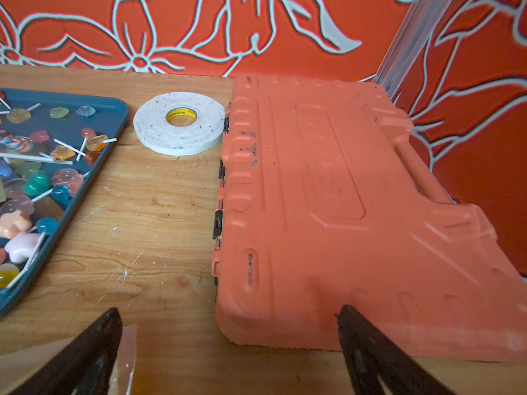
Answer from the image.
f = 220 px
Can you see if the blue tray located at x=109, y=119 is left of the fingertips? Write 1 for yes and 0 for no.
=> 1
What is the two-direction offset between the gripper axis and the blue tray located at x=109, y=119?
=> Move 6.5 inches to the left and 1.4 inches up.
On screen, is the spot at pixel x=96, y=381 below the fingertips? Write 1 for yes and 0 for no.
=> 1.
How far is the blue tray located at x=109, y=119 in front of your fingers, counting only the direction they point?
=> Still 9.5 inches.
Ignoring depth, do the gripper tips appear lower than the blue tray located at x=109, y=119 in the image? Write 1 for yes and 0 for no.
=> 1.
